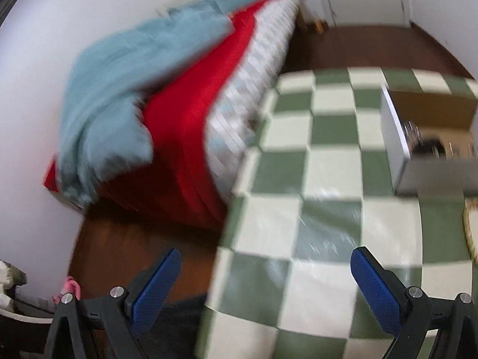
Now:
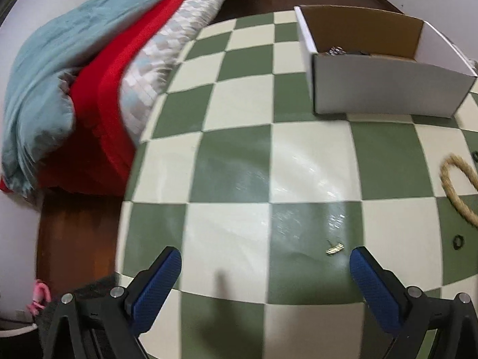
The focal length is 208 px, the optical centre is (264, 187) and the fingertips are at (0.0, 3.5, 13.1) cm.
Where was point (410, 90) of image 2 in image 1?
[466, 176]
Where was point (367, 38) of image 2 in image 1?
[435, 116]
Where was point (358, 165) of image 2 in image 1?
[422, 237]
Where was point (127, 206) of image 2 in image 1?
[226, 253]
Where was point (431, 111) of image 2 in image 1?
out of view
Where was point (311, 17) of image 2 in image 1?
[398, 104]
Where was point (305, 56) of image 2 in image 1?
[385, 134]
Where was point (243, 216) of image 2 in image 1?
[337, 273]
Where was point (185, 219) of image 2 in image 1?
[288, 272]
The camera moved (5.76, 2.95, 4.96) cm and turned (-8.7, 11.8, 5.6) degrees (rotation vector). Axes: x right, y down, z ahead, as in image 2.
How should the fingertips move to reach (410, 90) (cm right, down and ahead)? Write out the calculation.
Match in image 1: (466, 176)
Lens distortion: too large to triangulate
Depth ≈ 14.0 cm
Right of the camera ≈ 13.3 cm
Down from the camera ≈ -8.8 cm
From the fingertips = (right, down, depth) - fingertips = (13.3, -8.8, 14.0) - (0.0, 3.5, 13.1) = (13.3, -12.3, 0.9) cm
Between the fingers? no
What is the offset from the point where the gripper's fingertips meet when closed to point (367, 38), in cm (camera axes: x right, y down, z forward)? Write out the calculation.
Match in image 1: (435, 116)
Lens distortion: too large to triangulate
Depth ≈ 19.1 cm
Right of the camera ≈ 13.2 cm
Down from the camera ≈ -19.2 cm
From the fingertips = (right, down, depth) - fingertips = (13.2, -19.2, 19.1) - (0.0, 3.5, 13.1) = (13.2, -22.7, 6.0) cm
Between the fingers? no
